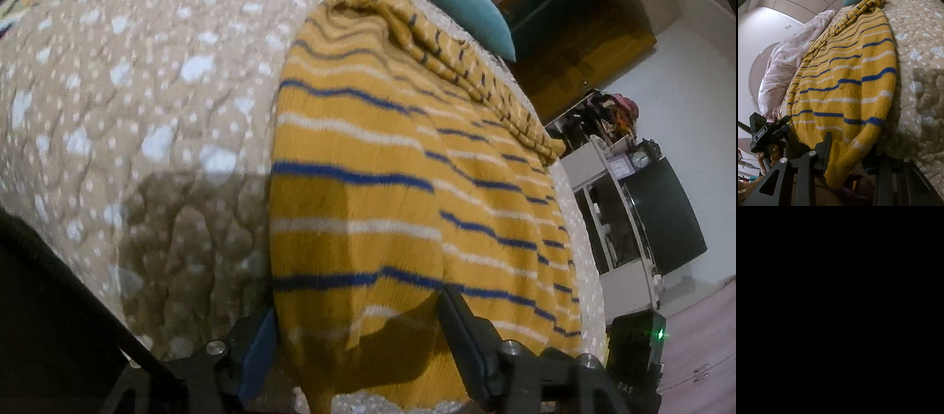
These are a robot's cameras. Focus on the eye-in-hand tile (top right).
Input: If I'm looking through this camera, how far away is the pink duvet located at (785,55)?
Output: 625 mm
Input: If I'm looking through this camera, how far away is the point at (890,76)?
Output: 73 mm
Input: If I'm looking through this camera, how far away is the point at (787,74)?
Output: 707 mm
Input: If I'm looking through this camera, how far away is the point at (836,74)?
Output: 121 mm
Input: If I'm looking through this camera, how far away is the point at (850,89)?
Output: 101 mm
